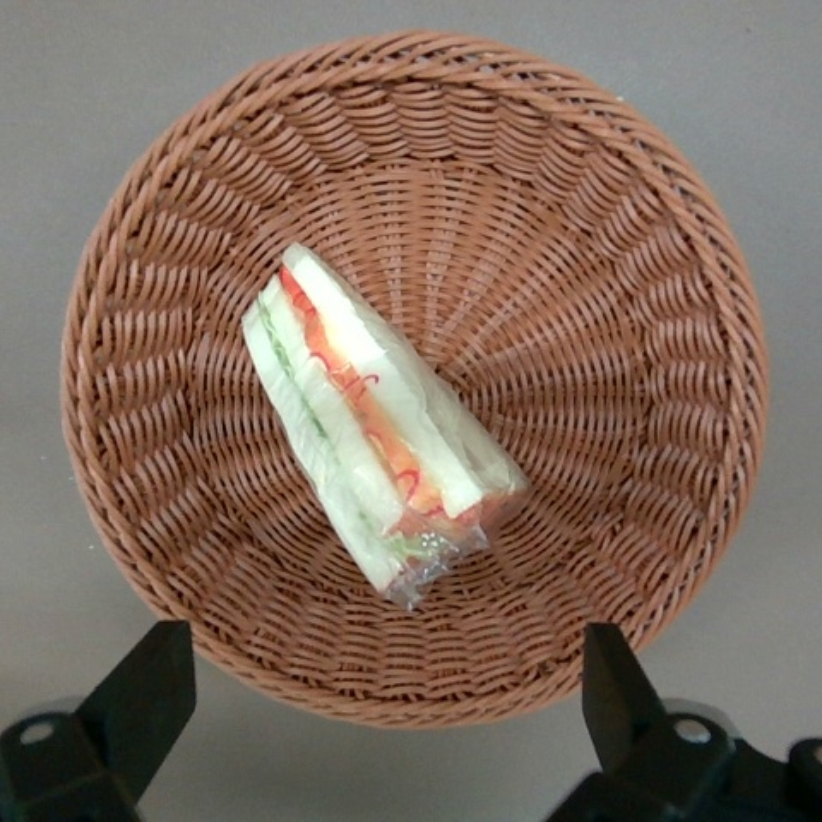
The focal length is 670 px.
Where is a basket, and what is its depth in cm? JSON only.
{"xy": [504, 209], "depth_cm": 29.6}
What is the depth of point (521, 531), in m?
0.328
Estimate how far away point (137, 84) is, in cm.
29.9
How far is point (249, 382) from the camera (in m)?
0.313
